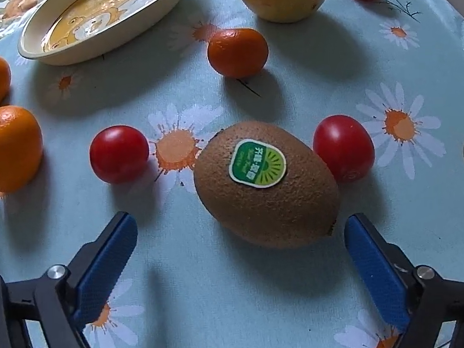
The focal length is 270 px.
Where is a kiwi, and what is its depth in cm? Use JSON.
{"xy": [285, 204], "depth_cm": 9.3}
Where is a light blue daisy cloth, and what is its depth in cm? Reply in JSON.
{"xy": [212, 317], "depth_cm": 10.1}
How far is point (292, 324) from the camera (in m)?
0.096
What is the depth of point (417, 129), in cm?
13.7
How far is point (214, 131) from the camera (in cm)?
14.9
